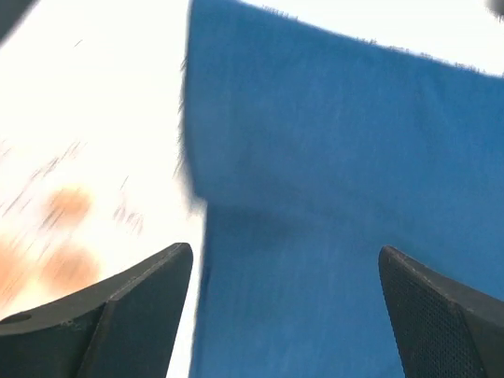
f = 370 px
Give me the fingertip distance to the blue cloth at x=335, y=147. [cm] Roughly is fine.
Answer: 11
